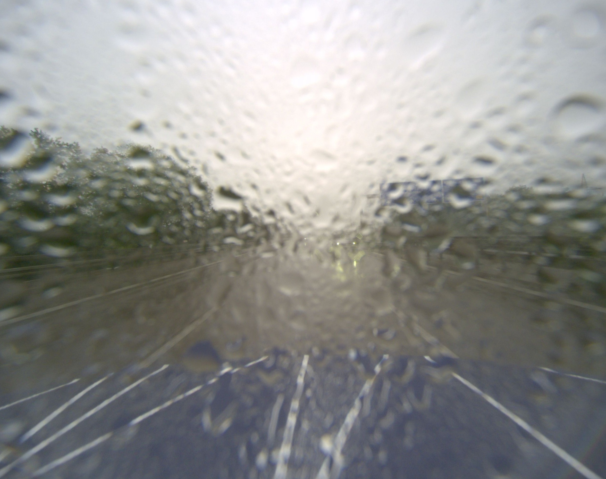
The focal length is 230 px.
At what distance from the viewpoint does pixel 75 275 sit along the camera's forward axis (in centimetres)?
1122

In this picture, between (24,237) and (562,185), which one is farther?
(562,185)

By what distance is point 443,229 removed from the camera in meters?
53.0

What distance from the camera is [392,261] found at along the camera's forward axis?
13.7 m

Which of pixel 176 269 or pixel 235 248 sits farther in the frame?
pixel 235 248

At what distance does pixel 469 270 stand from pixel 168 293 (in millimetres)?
10882

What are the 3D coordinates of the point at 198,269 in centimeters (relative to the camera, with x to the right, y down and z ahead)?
(-565, 162, 1283)

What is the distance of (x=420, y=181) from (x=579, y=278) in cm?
3536

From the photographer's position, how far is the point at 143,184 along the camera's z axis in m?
29.6

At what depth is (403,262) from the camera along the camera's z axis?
13.0 m

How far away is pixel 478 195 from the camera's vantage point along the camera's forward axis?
3662 cm

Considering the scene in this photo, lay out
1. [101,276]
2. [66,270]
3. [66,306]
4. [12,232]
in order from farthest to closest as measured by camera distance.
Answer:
[12,232], [101,276], [66,270], [66,306]

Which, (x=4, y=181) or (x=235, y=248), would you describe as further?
(x=4, y=181)

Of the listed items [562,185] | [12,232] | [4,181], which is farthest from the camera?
[562,185]

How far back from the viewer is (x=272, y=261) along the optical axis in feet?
51.7

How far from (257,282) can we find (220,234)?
5336cm

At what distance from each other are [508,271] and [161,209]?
36717 mm

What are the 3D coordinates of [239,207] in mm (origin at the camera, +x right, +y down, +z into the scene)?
(-20341, -10234, 76123)

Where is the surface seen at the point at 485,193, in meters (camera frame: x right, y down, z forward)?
(29.11, -7.33, 36.72)

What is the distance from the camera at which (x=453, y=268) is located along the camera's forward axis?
10.0 m

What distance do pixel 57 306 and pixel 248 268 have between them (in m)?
7.12

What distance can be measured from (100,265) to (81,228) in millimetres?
30480

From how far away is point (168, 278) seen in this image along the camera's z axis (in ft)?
33.7
